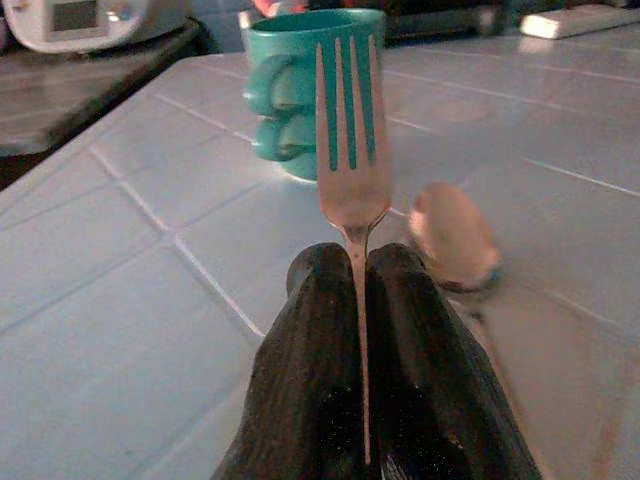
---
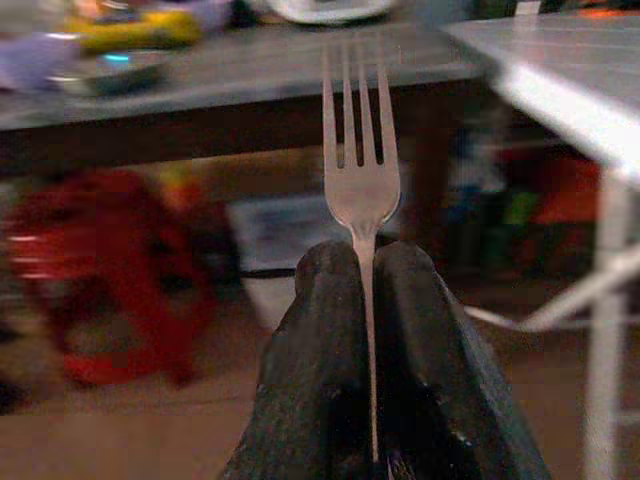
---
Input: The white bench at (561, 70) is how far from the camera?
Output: 436 mm
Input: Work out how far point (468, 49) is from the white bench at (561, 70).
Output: 229 mm
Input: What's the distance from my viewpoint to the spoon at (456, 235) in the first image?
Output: 176 mm
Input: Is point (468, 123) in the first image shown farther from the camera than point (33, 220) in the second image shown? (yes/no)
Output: no
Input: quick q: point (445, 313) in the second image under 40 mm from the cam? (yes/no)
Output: no
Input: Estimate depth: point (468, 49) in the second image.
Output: 632 mm
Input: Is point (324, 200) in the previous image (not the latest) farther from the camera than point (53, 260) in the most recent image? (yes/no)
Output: no
